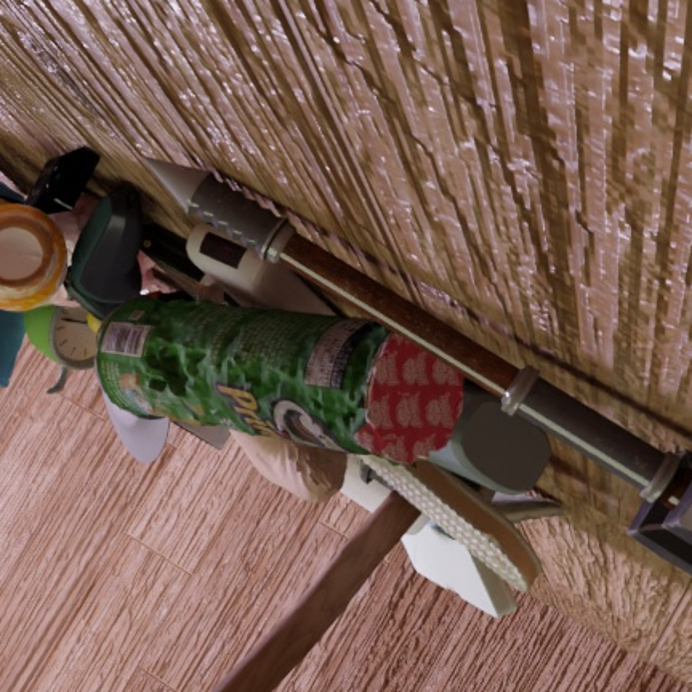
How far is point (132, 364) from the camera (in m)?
1.060
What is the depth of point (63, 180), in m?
0.879
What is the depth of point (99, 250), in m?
0.982
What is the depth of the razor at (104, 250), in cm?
90.8
